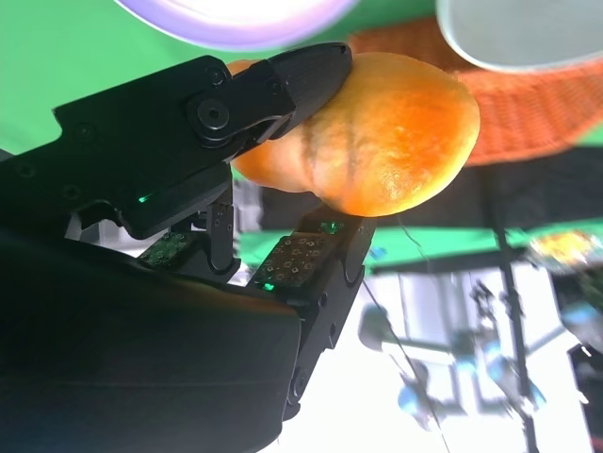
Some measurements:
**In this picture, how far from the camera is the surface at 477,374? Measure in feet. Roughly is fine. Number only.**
5

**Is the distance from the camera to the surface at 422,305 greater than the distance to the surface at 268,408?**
yes

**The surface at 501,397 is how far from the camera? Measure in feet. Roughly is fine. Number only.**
5

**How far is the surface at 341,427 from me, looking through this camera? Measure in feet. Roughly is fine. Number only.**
6

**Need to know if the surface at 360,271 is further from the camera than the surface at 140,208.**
yes

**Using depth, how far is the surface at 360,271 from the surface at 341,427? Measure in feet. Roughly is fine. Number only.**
7

